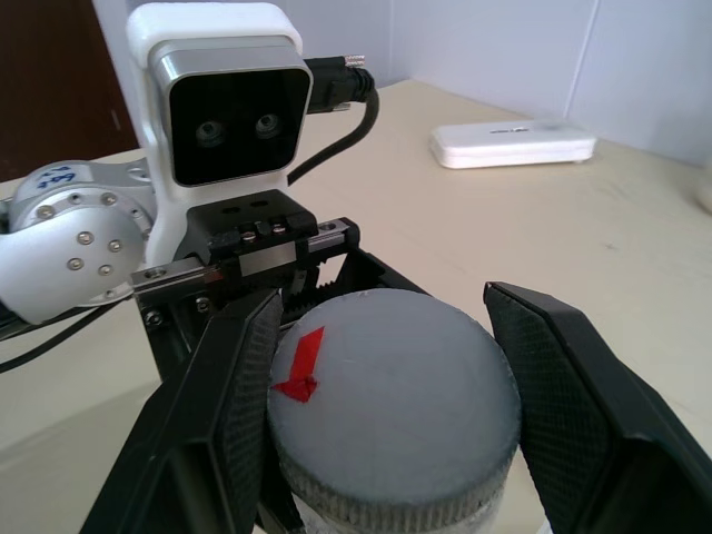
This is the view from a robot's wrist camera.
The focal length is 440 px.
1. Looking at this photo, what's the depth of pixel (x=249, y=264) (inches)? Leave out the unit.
5.5
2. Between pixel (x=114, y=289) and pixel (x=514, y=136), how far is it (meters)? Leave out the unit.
0.538
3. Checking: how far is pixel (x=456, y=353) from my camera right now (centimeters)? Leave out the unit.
8.6
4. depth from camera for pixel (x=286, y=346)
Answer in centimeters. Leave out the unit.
8.9
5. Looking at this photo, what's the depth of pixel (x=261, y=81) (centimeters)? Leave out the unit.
12.3
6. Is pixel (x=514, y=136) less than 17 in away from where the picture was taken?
Nope.
